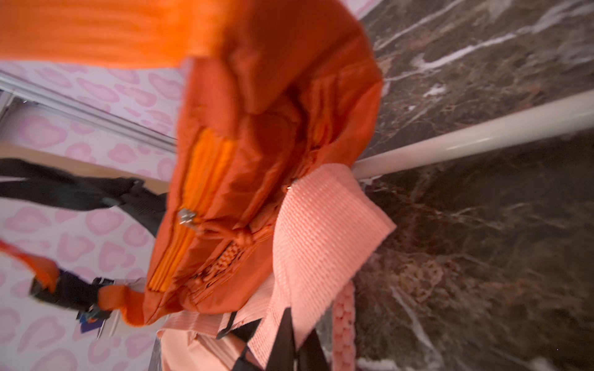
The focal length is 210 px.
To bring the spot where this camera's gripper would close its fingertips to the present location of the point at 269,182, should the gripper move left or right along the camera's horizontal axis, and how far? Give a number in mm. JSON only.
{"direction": "left", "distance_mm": 19}

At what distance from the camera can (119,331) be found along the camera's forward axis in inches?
14.30

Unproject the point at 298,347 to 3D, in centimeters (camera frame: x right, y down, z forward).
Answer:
(0.1, 4.9, 6.7)

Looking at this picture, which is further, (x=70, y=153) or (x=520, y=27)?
(x=70, y=153)

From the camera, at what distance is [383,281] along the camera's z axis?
0.456ft

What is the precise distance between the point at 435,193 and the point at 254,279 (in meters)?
0.156

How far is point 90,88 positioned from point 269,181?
1.913 feet

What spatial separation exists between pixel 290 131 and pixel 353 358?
81 millimetres

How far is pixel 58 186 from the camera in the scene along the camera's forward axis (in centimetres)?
16.9

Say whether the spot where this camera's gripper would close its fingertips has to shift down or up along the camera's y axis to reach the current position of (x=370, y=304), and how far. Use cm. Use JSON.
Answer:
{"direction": "down", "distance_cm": 2.5}

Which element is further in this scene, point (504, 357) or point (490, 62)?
point (490, 62)

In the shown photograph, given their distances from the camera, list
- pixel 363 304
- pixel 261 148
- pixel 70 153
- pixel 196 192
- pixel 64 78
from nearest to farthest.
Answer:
1. pixel 261 148
2. pixel 196 192
3. pixel 363 304
4. pixel 64 78
5. pixel 70 153

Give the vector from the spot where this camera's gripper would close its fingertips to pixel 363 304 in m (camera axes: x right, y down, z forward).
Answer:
(0.043, 0.026, 0.051)

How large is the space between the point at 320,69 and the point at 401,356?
0.493 ft

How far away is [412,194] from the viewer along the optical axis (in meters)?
0.140

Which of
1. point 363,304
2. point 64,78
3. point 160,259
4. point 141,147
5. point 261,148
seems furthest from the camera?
point 141,147

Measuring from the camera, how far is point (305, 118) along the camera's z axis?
10.0 cm

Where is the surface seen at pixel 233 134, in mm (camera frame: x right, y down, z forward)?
(-22, -18, 76)

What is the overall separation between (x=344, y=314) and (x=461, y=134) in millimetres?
129

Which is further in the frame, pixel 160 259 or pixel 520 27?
pixel 160 259

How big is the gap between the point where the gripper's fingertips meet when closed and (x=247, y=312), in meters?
0.138

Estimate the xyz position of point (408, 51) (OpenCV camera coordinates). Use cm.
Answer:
(9.3, -10.3, 17.1)

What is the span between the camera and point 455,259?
114mm

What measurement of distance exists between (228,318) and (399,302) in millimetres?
178

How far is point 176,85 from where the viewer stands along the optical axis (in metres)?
0.412

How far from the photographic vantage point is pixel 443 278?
116mm

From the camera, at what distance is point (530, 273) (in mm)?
93
